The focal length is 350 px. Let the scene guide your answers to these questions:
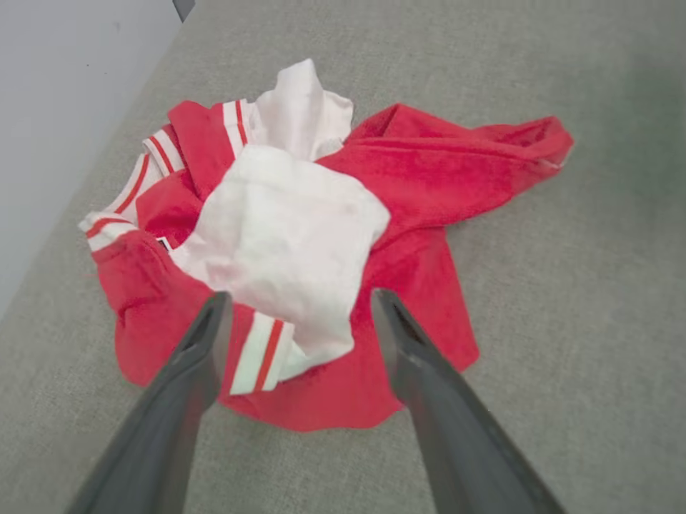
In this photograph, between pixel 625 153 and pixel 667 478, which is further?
pixel 625 153

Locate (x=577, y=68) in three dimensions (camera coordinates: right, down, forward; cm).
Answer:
(19.3, -15.6, 30.1)

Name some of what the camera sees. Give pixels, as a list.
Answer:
- garment (419, 172)

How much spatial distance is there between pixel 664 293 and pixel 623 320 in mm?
37

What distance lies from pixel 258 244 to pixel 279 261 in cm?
1.1

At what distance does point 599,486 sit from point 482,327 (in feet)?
0.315

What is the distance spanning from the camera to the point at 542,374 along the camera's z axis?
209 mm

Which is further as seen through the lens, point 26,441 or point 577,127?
point 577,127

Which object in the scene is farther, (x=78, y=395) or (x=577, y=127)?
(x=577, y=127)

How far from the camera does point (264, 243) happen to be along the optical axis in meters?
0.136

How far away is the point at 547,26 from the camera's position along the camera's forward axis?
0.322m

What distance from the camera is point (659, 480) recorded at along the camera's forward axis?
7.74 inches

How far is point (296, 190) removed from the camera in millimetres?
147

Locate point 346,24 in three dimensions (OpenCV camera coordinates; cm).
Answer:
(0.3, -22.2, 32.8)

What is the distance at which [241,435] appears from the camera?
189 mm

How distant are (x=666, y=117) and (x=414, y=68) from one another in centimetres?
19.8

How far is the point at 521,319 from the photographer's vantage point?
219 millimetres

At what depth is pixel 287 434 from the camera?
0.621 feet
